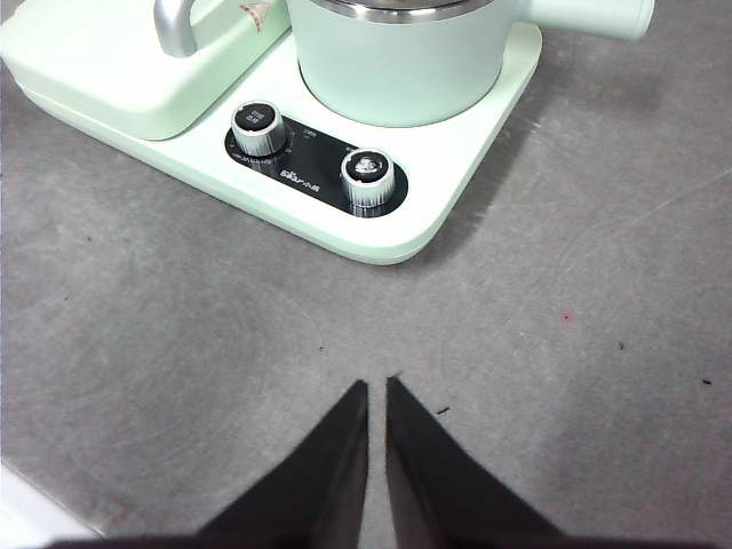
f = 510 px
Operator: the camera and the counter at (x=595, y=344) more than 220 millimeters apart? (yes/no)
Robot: Yes.
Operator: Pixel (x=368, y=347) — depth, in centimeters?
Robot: 33.9 centimeters or so.
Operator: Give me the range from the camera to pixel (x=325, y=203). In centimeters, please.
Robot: Roughly 32.8 centimeters from the viewpoint.
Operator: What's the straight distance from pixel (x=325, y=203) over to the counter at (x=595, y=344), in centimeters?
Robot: Around 19.7 centimeters.
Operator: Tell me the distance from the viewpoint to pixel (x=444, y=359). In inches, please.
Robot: It's roughly 13.1 inches from the lens.
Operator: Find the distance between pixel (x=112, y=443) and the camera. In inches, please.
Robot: 12.3 inches, roughly.
